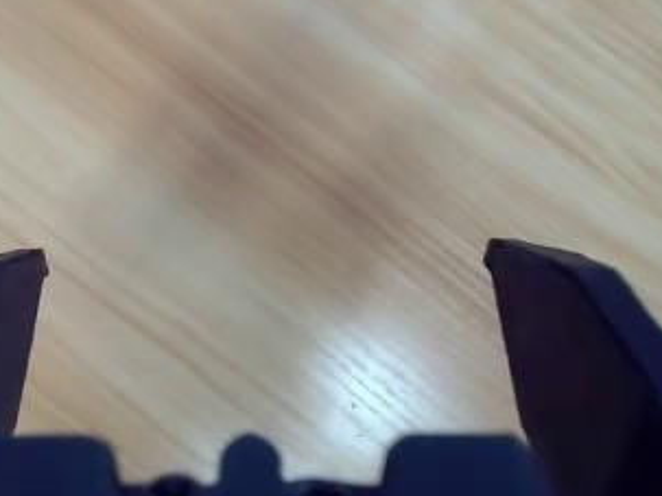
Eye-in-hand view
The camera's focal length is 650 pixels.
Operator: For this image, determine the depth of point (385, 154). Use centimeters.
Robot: ~24.8 centimeters.
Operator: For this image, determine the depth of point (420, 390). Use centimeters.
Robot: ~24.6 centimeters.
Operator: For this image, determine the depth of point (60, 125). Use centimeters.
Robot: ~23.9 centimeters.
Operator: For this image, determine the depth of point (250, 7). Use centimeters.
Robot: ~24.5 centimeters.
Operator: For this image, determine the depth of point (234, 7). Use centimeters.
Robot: ~24.5 centimeters.
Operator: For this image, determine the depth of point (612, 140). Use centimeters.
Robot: ~25.3 centimeters.
